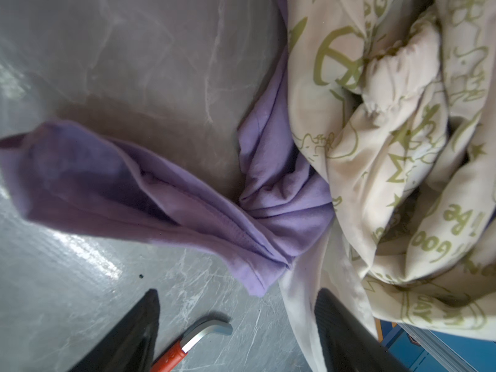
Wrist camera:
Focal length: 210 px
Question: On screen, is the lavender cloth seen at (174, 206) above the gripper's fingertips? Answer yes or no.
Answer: Yes.

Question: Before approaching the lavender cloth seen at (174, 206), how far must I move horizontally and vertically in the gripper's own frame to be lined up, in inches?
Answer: Left 1.2 inches, up 1.3 inches.

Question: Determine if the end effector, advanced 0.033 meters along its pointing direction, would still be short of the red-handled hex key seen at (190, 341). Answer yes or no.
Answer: Yes.

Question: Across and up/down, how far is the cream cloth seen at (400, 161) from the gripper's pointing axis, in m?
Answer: Right 0.089 meters, up 0.046 meters.

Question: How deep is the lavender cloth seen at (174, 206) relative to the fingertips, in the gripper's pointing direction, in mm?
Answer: 23 millimeters.

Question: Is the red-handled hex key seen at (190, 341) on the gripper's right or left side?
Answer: Left.

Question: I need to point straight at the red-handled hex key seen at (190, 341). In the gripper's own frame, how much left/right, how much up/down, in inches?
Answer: Left 1.7 inches, down 4.8 inches.

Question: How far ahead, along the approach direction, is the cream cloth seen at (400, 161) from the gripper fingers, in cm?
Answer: 4.4 centimeters.

